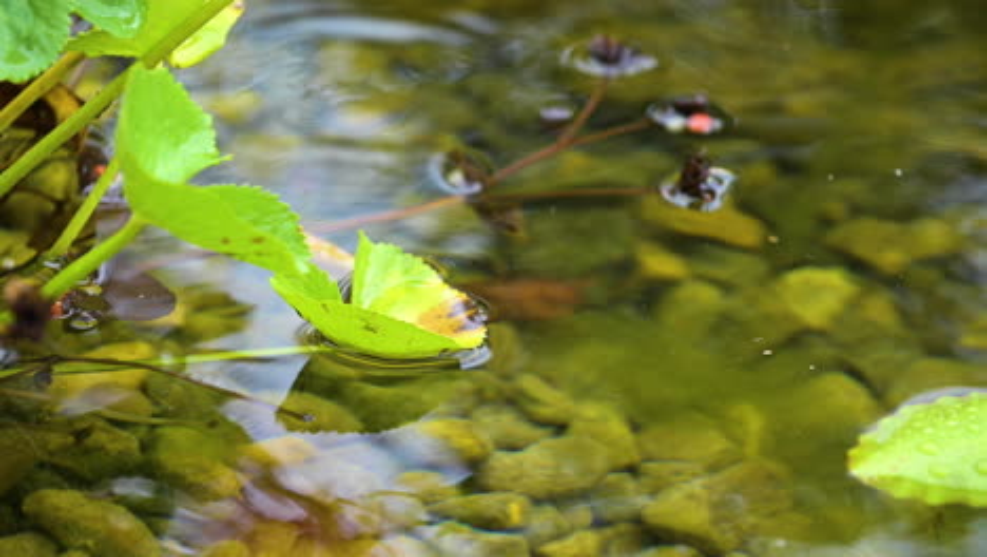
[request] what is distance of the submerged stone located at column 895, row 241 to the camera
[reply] About 0.664 meters.
